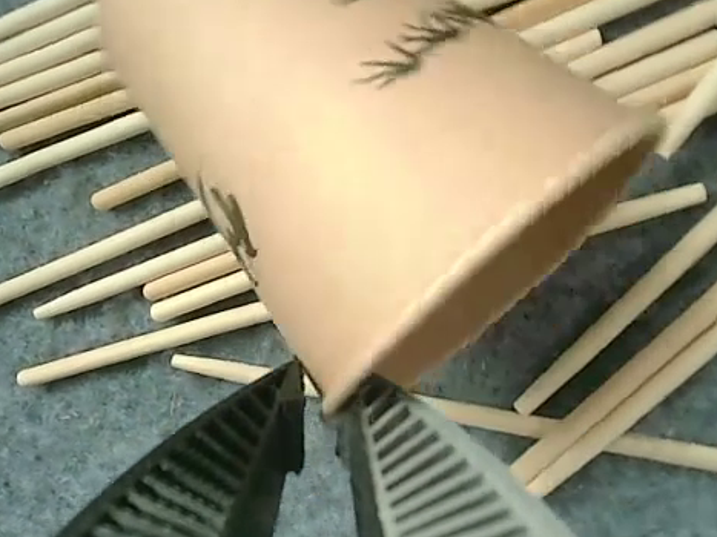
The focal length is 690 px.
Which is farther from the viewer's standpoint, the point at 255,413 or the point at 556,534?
the point at 255,413

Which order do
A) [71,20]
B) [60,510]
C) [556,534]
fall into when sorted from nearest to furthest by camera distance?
1. [556,534]
2. [71,20]
3. [60,510]

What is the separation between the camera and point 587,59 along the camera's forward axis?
0.161m

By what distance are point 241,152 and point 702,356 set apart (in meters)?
0.117

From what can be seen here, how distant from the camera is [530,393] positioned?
18.0cm

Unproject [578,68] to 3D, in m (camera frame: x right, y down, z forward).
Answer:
(0.050, -0.045, 0.161)

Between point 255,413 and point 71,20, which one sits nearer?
point 255,413

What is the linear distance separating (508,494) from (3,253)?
17.2 cm

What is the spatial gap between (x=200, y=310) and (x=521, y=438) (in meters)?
0.094

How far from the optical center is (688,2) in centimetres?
15.9

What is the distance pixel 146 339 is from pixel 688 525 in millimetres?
152

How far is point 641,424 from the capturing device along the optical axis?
178 mm

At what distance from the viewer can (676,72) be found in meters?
0.159

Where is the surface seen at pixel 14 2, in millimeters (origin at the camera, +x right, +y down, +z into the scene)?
(-95, -74, 189)

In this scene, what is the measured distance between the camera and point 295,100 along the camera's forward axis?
113 millimetres

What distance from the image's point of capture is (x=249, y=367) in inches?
7.63

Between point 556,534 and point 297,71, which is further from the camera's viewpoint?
point 297,71

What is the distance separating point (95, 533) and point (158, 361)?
0.386 ft

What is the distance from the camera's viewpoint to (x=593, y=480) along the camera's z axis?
0.183m

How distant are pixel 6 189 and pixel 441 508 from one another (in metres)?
0.167

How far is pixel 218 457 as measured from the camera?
10.3 cm

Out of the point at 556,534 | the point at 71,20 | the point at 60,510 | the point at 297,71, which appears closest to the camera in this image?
the point at 556,534

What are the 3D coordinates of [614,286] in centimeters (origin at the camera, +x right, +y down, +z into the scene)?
(6.2, 0.4, 17.4)
